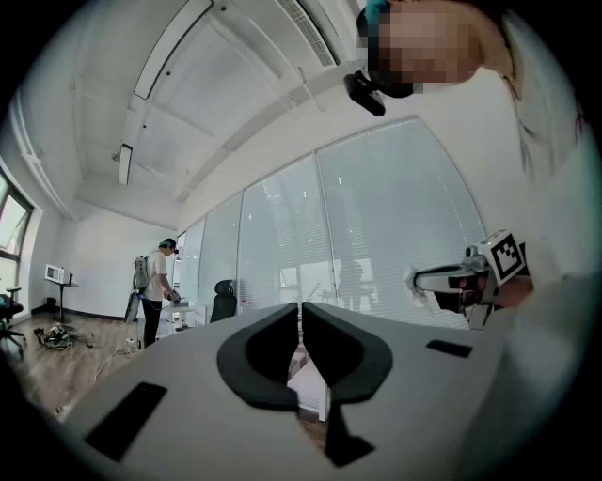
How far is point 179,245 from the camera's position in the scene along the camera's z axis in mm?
3167

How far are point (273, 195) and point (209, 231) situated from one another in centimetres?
142.6

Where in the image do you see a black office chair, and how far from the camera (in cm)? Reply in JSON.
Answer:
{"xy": [223, 302], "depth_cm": 134.8}

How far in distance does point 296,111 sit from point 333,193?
174.2 centimetres

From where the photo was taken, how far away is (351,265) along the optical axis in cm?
95.3

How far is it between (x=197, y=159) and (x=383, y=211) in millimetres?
3406

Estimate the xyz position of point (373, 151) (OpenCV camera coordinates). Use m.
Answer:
(0.648, -0.762, 1.058)

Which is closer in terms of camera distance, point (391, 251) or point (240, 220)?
point (391, 251)

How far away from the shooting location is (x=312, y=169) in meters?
1.345

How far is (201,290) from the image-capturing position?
6.251ft

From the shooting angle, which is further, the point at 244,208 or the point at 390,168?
the point at 244,208

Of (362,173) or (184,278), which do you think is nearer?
(362,173)

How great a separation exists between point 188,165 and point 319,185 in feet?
10.105

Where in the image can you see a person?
(155, 287)

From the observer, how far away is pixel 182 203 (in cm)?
368.1

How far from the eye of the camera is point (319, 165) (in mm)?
1317

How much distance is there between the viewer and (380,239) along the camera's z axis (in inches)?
35.17

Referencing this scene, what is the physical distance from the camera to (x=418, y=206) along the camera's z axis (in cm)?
80.1

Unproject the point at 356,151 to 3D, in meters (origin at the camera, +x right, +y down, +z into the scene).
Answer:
(0.513, -0.797, 1.144)
